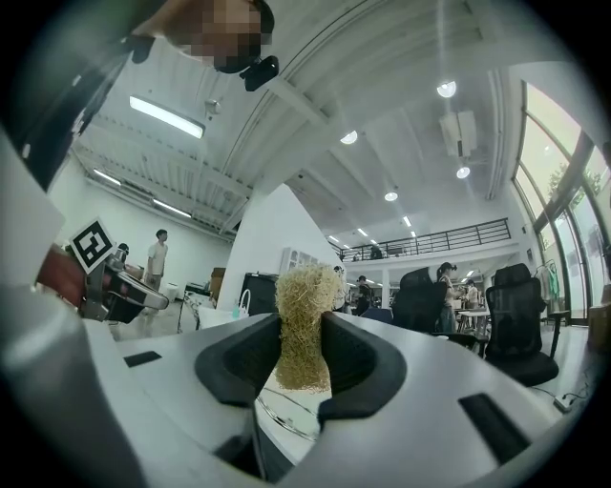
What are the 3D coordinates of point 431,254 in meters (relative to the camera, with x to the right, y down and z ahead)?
(4.660, 0.544, 4.248)

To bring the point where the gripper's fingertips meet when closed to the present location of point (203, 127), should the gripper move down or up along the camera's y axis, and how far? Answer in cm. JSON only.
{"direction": "up", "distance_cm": 132.4}

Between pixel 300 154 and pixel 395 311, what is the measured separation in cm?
187.8

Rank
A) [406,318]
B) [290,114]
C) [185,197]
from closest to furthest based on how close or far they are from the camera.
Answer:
[406,318] → [290,114] → [185,197]

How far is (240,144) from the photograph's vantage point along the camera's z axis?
169.5 cm

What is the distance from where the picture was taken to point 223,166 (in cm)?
211.7

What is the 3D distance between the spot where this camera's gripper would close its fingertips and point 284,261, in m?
3.284

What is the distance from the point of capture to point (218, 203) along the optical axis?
3293mm

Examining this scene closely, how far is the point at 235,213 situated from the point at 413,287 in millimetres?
3462

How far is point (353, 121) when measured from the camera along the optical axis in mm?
1056

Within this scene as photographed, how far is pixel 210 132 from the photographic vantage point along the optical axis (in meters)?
1.510

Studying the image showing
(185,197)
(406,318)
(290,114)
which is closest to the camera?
(406,318)

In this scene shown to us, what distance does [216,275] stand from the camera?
8.283 ft

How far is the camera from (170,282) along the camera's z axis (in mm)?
3545

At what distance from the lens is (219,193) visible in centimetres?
288.5

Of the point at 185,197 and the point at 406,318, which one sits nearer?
the point at 406,318

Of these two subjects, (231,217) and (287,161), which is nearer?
(287,161)

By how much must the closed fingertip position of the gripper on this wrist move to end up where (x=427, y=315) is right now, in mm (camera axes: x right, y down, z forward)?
(863, 472, 641)

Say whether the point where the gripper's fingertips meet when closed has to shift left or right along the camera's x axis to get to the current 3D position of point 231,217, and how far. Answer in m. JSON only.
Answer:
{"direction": "left", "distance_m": 1.796}

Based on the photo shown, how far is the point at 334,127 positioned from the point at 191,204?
389.1cm

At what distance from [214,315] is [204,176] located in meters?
2.247

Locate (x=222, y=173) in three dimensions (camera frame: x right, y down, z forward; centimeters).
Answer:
(-144.6, -119.7, 228.4)

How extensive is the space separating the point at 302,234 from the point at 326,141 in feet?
9.059

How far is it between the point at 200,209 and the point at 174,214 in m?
1.492

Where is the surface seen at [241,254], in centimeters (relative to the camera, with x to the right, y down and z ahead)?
(-91.4, 20.6, 202.9)

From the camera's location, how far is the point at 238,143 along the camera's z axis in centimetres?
168.5

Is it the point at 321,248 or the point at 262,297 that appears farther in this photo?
the point at 321,248
